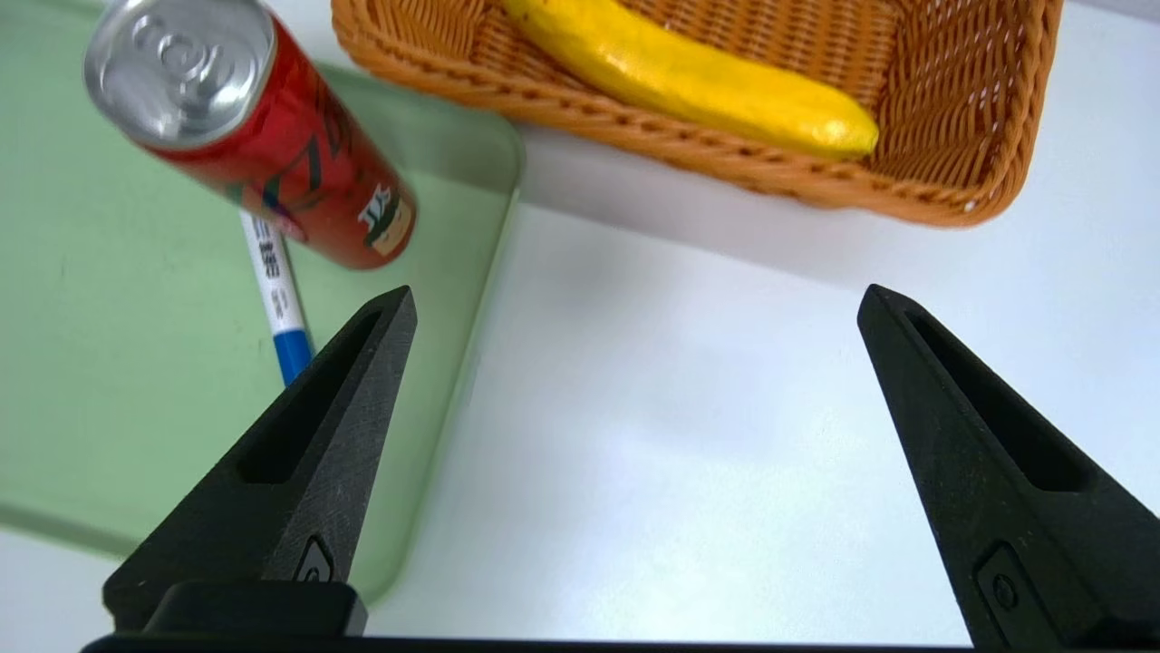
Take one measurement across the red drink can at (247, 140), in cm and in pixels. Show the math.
Real size ≈ 5.3 cm
Endpoints: (217, 192), (302, 50)
Size in pixels = √((302 − 217)² + (192 − 50)²) = 165 px
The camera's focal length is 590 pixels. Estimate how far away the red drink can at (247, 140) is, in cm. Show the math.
Distance from the camera = focal length × real size ÷ size in pixels = 590 × 5.3 ÷ 165 = 19.0 cm
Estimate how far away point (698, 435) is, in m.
0.303
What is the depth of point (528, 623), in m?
0.286
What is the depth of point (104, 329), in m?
0.301
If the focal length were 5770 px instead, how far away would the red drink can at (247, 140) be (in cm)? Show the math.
Distance from the camera = focal length × real size ÷ size in pixels = 5770 × 5.3 ÷ 165 = 185.3 cm
